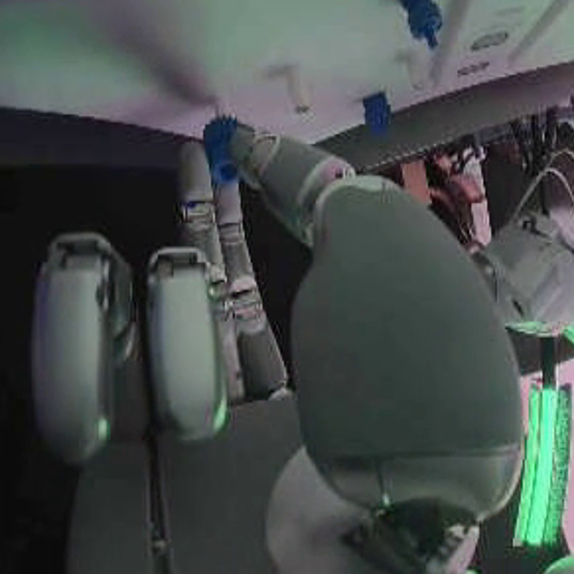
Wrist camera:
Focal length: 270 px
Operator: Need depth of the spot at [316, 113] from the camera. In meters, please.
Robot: Approx. 0.182 meters
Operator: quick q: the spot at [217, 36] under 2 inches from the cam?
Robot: No
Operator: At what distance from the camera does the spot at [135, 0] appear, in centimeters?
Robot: Approx. 5.0 centimeters
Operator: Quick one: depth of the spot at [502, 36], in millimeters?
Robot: Approx. 90 millimeters
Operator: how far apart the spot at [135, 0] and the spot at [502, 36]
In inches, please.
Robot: Approx. 7.1 inches
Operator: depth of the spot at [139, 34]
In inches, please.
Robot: Approx. 2.5 inches
